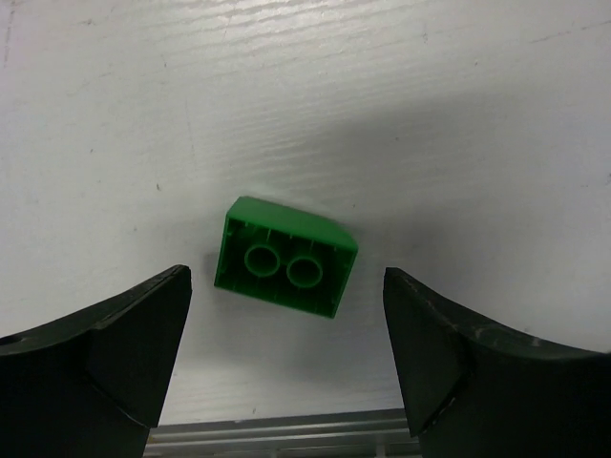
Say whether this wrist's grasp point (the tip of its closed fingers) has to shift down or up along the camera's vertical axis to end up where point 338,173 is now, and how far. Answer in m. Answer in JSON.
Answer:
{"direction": "up", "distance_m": 0.039}

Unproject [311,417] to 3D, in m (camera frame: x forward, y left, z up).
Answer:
(0.199, -0.007, -0.099)

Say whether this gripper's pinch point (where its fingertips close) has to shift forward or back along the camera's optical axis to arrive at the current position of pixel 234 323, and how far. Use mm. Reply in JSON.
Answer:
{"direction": "forward", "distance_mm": 29}

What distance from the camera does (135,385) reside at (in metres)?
0.102

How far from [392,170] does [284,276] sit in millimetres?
58

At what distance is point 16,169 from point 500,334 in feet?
0.616

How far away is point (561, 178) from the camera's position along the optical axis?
135mm

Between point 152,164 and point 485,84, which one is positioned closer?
point 485,84

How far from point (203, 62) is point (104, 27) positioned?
0.037 m

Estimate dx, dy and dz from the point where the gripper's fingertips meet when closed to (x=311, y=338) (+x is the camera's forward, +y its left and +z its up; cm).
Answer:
(2.8, -1.2, -3.3)

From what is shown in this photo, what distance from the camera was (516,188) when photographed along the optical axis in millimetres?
138

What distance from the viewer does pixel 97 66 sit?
0.449 ft

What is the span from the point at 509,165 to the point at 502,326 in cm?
7.3

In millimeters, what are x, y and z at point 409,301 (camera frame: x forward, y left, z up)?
(112, -33, -20)

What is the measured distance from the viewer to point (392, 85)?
0.422ft

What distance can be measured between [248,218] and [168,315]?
4.3cm

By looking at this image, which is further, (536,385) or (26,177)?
(26,177)

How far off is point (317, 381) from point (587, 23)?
0.176 m

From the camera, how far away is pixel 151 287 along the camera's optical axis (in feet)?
0.384

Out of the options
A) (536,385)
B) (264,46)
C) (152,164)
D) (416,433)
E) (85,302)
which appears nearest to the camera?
(536,385)

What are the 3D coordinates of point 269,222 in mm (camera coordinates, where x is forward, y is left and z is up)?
(132, 10, 3)

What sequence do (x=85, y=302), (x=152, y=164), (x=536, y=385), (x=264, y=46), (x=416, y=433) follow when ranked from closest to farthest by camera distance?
1. (x=536, y=385)
2. (x=416, y=433)
3. (x=264, y=46)
4. (x=152, y=164)
5. (x=85, y=302)

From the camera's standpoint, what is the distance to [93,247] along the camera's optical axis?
0.558ft

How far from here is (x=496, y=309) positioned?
16.0 cm

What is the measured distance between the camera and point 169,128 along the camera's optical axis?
0.144 m

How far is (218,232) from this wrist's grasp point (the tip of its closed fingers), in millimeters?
35
